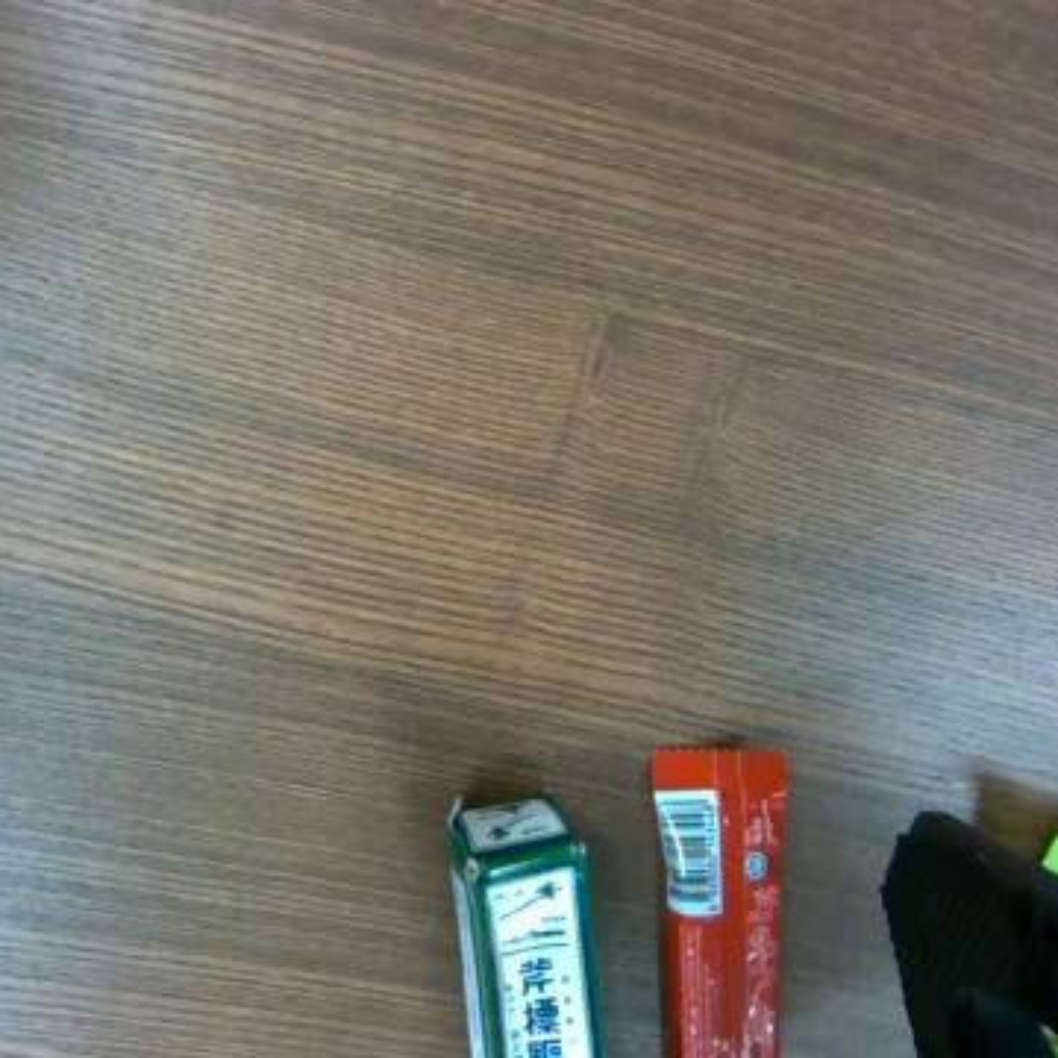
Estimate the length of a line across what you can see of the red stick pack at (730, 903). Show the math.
Real size ≈ 3.0 cm
Endpoints: (668, 903), (780, 903)
Size in the image = 780 - 668 = 112 px
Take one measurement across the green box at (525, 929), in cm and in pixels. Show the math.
Real size ≈ 3.1 cm
Endpoints: (458, 937), (590, 923)
Size in the image = sqrt((590 - 458)^2 + (937 - 923)^2) = 133 px
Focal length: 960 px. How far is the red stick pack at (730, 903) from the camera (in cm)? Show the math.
Distance from the camera = focal length * real size / size in the image = 960 * 3.0 / 112 = 25.7 cm
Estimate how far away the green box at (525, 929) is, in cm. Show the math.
Distance from the camera = focal length * real size / size in the image = 960 * 3.1 / 133 = 22.4 cm
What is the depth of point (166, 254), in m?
0.225
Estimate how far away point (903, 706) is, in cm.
25.8
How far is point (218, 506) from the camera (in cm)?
23.2
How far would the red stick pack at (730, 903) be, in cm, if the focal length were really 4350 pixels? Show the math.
Distance from the camera = focal length * real size / size in the image = 4350 * 3.0 / 112 = 116.5 cm
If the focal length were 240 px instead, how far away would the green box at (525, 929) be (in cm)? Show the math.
Distance from the camera = focal length * real size / size in the image = 240 * 3.1 / 133 = 5.6 cm
